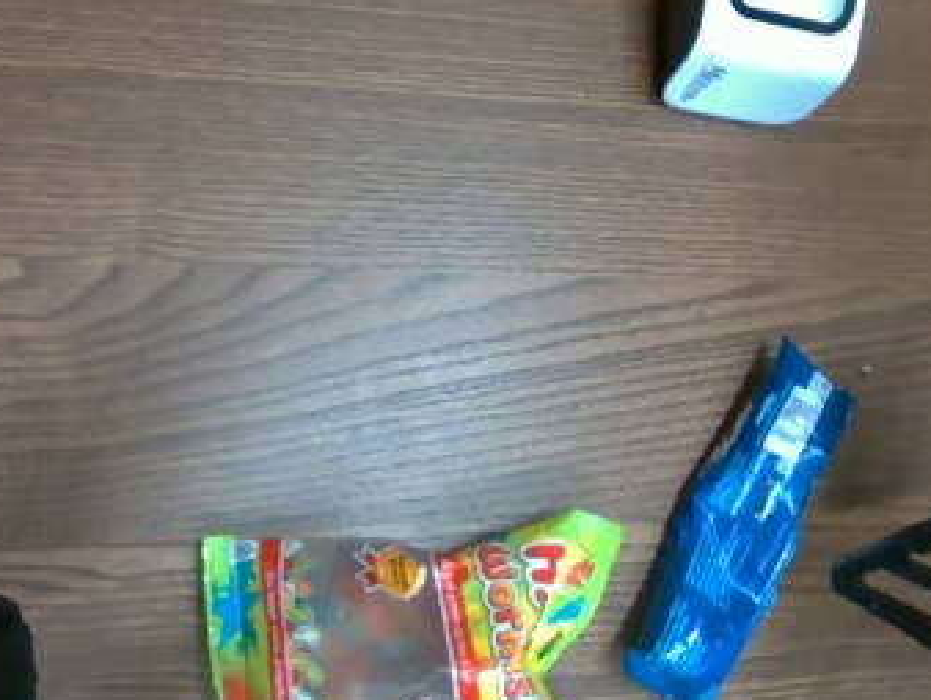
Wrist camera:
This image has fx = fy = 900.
Edge to edge, how wide is the blue packet?
Options: 11.2 centimeters | 6.0 centimeters
6.0 centimeters
What depth does the camera see the blue packet at?
Options: 22.7 centimeters | 41.3 centimeters
41.3 centimeters
